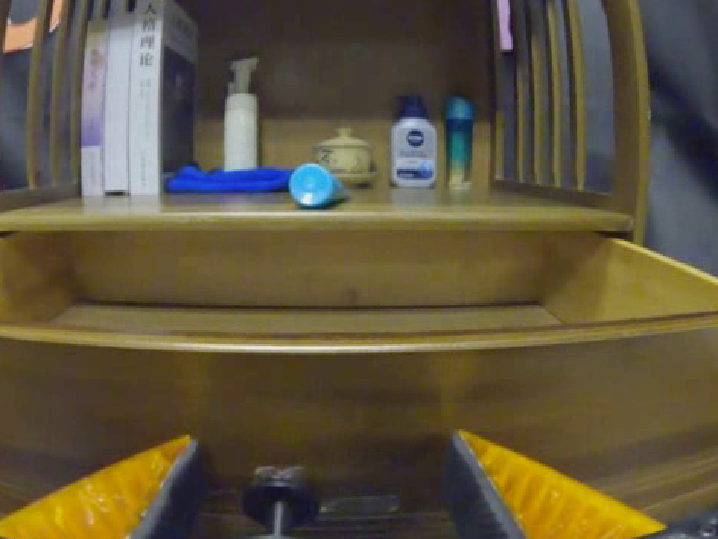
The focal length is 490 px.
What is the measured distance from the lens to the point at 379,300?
46.4cm

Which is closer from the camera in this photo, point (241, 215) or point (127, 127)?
point (241, 215)

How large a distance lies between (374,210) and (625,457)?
0.25 metres

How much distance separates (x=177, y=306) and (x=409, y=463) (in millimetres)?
359

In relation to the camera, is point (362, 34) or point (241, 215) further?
point (362, 34)

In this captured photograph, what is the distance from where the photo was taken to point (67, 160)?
0.46 metres

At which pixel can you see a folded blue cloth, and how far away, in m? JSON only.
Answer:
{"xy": [228, 178], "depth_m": 0.508}

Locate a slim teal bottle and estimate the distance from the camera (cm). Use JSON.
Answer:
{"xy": [460, 140], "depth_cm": 64.3}

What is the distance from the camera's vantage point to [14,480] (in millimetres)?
141

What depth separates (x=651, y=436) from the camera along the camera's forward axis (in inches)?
6.23

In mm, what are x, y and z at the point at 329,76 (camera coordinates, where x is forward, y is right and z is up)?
(630, -39, 305)

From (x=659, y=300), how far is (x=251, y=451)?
0.28 meters

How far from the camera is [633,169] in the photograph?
0.34 meters

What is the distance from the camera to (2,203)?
0.33 m

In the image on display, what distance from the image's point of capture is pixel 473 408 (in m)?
0.14

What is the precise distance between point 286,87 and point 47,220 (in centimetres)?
42.7

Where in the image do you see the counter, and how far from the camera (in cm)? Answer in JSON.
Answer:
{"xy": [502, 218], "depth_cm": 33.7}

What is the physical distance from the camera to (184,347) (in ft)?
0.43

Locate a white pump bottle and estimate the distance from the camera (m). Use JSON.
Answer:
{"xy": [239, 114], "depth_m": 0.580}

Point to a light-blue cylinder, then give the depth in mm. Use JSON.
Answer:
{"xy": [314, 186], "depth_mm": 332}

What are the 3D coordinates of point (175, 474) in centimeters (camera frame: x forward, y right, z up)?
(11.8, -5.0, -6.6)

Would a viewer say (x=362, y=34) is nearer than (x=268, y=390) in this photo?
No
